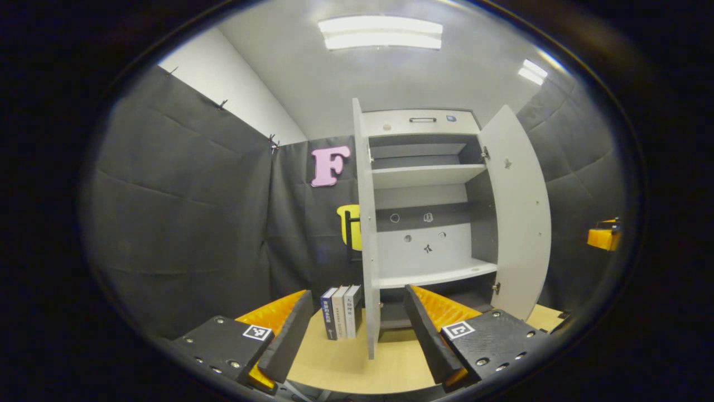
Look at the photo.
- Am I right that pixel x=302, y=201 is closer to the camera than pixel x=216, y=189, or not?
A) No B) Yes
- A) No
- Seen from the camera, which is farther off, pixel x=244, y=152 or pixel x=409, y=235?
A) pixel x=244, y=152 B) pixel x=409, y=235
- A) pixel x=244, y=152
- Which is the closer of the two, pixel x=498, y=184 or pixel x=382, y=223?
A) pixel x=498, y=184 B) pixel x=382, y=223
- A) pixel x=498, y=184
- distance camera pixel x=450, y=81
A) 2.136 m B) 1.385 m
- B) 1.385 m
